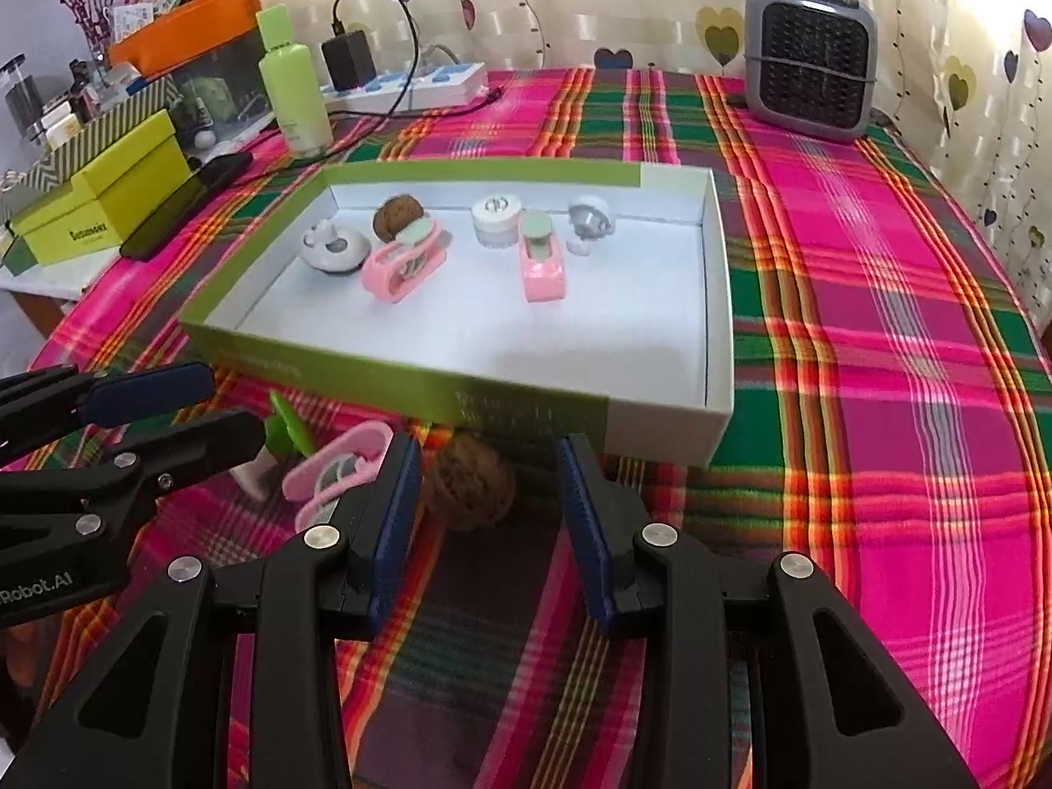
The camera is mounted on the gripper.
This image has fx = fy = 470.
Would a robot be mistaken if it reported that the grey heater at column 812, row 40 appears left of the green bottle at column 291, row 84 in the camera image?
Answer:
Yes.
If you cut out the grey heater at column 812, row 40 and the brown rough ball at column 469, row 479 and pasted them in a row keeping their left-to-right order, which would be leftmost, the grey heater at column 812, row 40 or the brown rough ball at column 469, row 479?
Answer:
The brown rough ball.
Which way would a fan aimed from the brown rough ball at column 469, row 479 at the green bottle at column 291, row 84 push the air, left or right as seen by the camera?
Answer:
Left.
